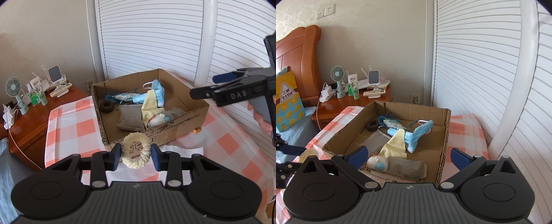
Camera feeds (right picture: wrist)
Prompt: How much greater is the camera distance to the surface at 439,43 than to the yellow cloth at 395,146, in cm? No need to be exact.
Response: Roughly 43 cm.

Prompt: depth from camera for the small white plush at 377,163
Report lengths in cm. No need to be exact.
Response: I'd say 22 cm.

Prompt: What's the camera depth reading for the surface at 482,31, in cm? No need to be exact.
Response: That's 31 cm.

